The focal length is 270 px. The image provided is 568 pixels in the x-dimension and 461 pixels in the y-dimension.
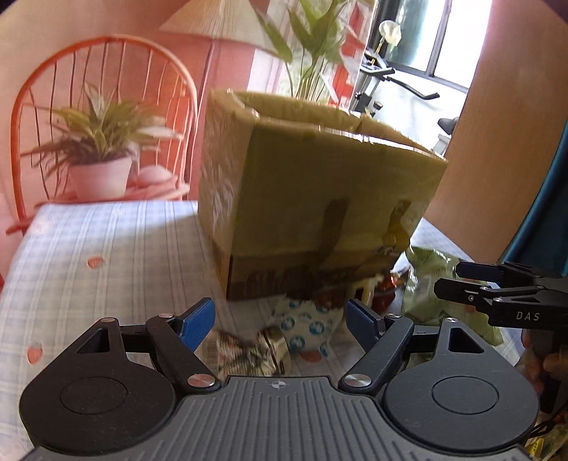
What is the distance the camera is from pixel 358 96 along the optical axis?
4.055 ft

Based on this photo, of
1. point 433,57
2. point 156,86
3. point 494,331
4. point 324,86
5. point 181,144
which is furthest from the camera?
point 433,57

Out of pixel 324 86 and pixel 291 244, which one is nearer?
pixel 291 244

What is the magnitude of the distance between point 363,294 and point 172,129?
0.46 meters

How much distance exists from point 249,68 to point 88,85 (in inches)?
12.92

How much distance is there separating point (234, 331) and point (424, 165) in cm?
28.8

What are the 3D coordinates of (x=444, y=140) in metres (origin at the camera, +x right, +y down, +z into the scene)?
(0.655, -0.391, 0.852)

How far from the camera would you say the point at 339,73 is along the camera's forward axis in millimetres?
622

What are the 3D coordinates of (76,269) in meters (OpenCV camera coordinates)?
(-0.261, 0.039, 0.272)

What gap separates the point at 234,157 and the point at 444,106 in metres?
1.35

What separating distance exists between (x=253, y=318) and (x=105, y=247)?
22.8 cm

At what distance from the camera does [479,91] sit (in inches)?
17.99

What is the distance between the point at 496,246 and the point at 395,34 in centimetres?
155.3

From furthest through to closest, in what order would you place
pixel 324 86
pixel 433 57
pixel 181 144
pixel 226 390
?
pixel 433 57
pixel 324 86
pixel 181 144
pixel 226 390

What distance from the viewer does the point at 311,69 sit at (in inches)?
22.35

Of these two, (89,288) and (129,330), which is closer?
(129,330)

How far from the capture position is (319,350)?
265mm

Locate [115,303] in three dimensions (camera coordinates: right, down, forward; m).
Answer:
(-0.183, 0.072, 0.255)

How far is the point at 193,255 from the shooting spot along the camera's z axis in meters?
0.35

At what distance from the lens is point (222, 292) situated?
31.1 centimetres

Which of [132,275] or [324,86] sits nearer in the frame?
[132,275]

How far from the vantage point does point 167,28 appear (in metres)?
0.33

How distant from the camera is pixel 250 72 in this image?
489 millimetres
